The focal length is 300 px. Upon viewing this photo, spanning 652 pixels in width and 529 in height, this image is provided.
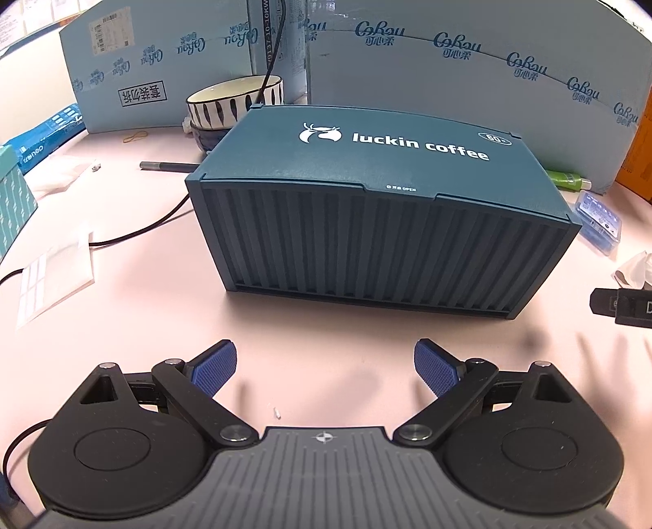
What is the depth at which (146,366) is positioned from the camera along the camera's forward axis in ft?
0.56

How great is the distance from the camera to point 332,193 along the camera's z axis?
5.34 inches

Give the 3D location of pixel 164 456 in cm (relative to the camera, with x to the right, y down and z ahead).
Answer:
(-3.4, 3.9, 4.9)

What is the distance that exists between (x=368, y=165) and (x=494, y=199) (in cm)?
6.4

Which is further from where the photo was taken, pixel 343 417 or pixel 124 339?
pixel 124 339

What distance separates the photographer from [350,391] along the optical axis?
16.4cm

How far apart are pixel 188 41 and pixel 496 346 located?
0.49 meters

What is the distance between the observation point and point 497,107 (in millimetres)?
282

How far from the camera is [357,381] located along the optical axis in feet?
0.55

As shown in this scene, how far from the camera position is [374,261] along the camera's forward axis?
16.8 centimetres

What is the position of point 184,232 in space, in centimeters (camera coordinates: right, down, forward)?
(-12.5, -3.6, 24.9)

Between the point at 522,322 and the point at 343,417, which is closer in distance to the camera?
the point at 343,417

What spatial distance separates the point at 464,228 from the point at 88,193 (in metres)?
0.43

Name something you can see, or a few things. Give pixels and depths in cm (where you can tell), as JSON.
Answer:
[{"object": "striped bowl", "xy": [234, 100], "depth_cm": 25.4}, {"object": "rubber band", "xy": [137, 136]}, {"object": "black cable", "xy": [139, 232]}, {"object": "pen", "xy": [167, 166], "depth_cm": 31.9}]

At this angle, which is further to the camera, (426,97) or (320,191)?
(426,97)

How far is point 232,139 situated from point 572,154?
418mm

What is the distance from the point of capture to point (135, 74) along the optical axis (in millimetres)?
350

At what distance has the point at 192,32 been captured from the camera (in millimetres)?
283
